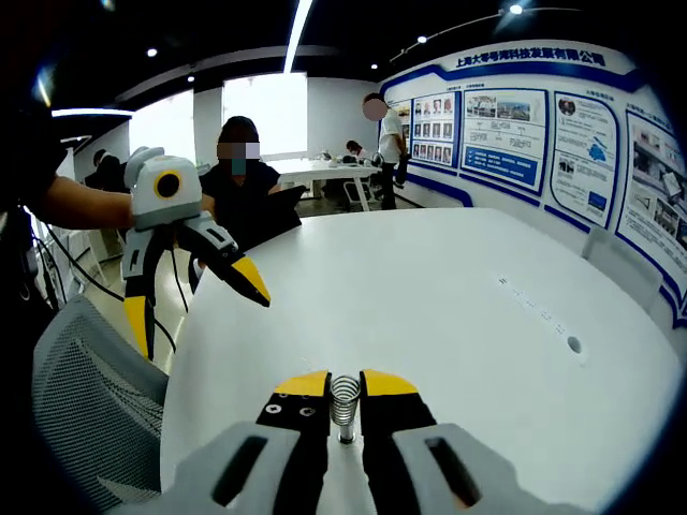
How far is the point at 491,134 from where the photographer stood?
1.787m

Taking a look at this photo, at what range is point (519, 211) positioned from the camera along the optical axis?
1.744 meters

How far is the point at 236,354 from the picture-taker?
25.0 cm

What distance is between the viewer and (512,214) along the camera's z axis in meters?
1.826

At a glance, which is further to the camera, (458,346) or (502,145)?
(502,145)

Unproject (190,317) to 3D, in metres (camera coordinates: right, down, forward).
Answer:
(-0.258, 0.085, 0.301)

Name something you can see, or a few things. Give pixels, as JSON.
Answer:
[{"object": "spring", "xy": [344, 402]}]

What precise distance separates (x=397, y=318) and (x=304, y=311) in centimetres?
13.7

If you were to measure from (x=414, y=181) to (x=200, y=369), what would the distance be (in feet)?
12.632

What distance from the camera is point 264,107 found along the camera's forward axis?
343.1cm

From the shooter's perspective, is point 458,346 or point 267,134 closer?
point 458,346

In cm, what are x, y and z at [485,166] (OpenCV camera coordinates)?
(154.9, -110.4, 202.2)

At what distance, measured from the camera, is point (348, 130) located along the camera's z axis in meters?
4.101

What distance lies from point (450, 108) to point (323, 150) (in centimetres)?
270.9

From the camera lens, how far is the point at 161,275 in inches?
72.92

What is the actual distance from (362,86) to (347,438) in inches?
207.72

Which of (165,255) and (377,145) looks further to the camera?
(377,145)

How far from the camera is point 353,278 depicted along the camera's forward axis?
1.332 feet
